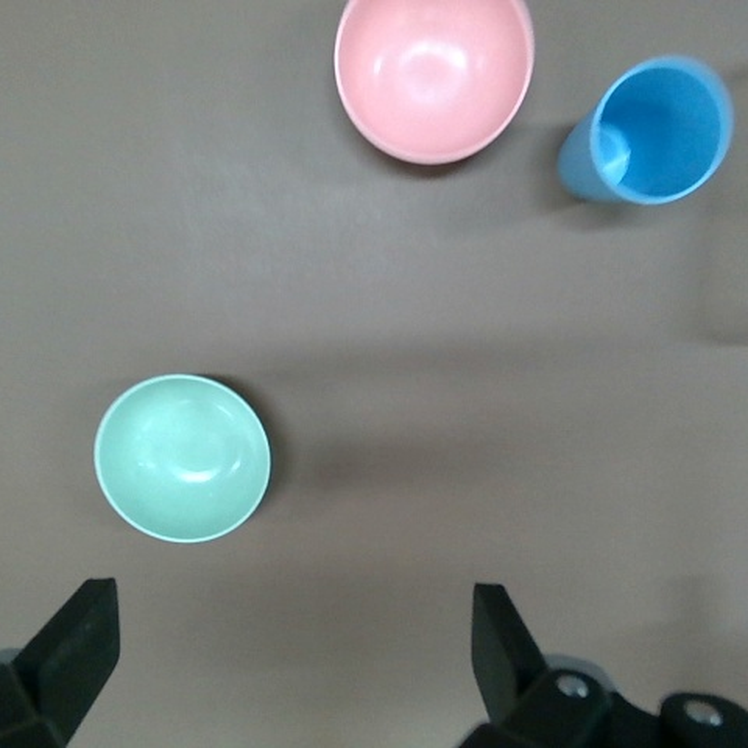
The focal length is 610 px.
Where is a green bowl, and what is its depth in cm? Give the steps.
Pixel: (183, 458)
Opposite edges: (94, 458), (270, 458)
Size in pixels = 270 - 94 = 176 px
Real size ≈ 14.0 cm
Depth = focal length × real size / size in pixels = 610 × 14.0 / 176 = 48.5 cm
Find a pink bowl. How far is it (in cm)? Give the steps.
Pixel: (433, 77)
Opposite edges: (337, 82), (529, 82)
Size in pixels = 529 - 337 = 192 px
Real size ≈ 13.6 cm
Depth = focal length × real size / size in pixels = 610 × 13.6 / 192 = 43.2 cm
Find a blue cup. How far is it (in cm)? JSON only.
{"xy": [653, 131], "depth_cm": 43.4}
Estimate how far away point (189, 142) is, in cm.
47.6
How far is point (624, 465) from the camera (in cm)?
51.7
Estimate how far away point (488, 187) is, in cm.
47.9
